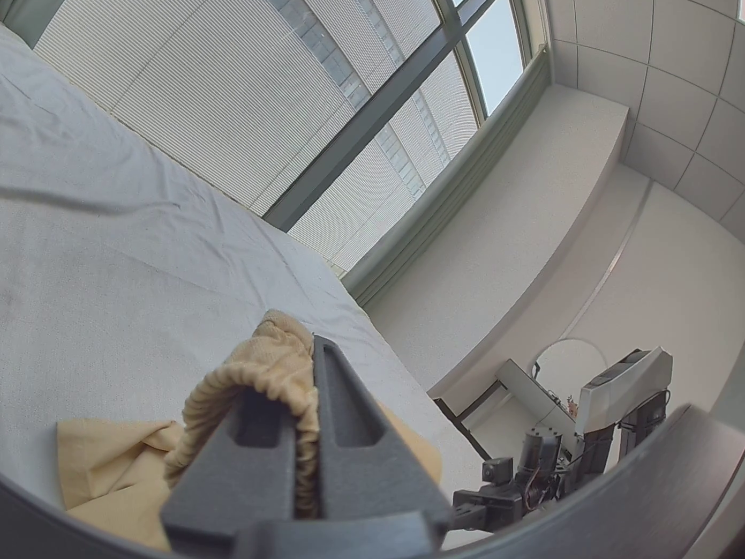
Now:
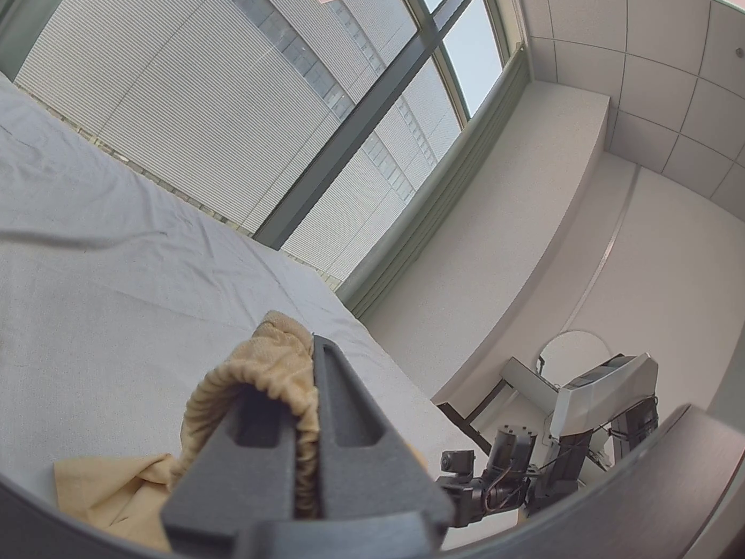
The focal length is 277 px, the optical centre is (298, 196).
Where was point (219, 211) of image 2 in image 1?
[227, 192]
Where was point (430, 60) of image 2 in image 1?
[451, 55]
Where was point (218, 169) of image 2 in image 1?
[232, 149]
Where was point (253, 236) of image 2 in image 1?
[262, 217]
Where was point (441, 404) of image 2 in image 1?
[436, 400]
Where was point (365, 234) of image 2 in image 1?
[372, 225]
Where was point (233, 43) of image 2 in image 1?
[254, 24]
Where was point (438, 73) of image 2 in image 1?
[458, 68]
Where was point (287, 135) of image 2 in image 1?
[302, 120]
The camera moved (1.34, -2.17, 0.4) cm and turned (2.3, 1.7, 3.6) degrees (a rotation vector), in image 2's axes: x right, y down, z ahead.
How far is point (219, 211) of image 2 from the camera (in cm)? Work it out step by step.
Match in image 1: (227, 192)
Lens distortion: small
Corrected for the turn = (227, 192) rotated by (-2.3, -1.7, -3.6) degrees = (218, 208)
Shift in y = 208 − 211 = -3 px, too small to triangulate
Depth ≈ 137.0 cm
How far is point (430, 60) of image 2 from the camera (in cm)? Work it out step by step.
Match in image 1: (451, 55)
Lens distortion: too large to triangulate
Depth ≈ 161.1 cm
